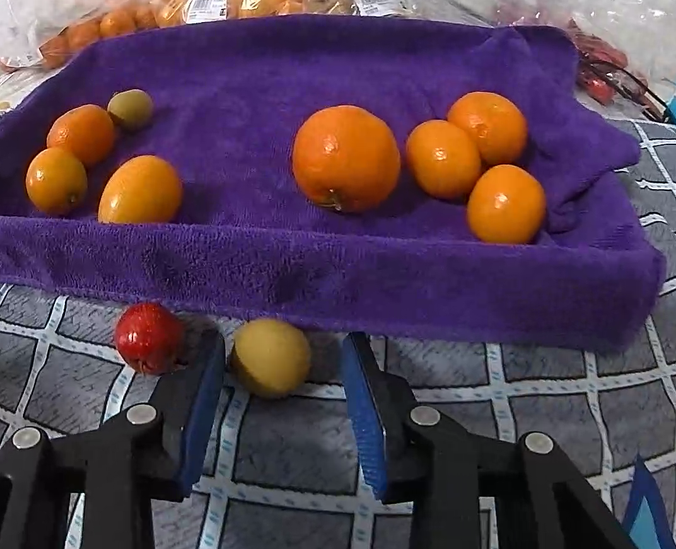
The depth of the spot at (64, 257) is 11.7 cm.
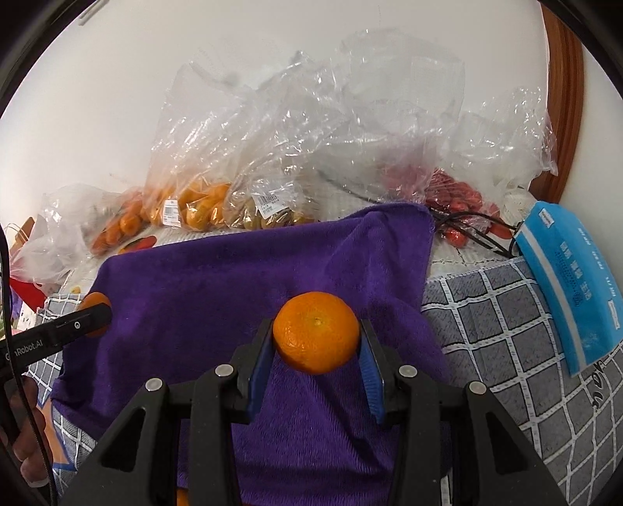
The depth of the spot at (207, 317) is 19.4 cm.
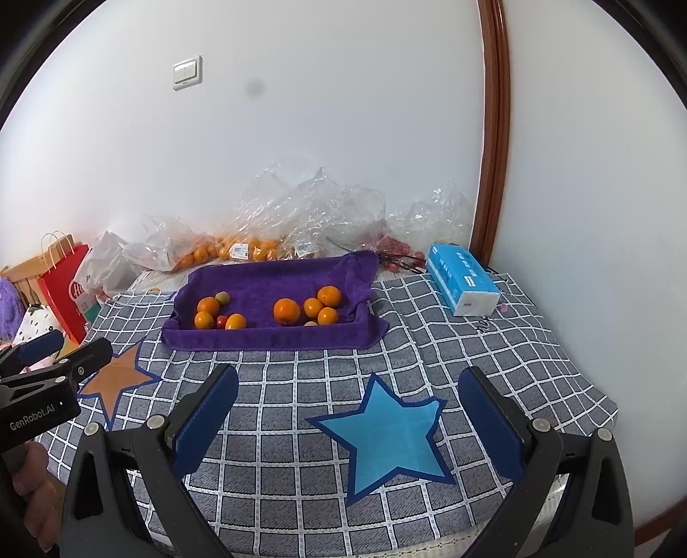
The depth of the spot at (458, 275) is 42.6 cm.
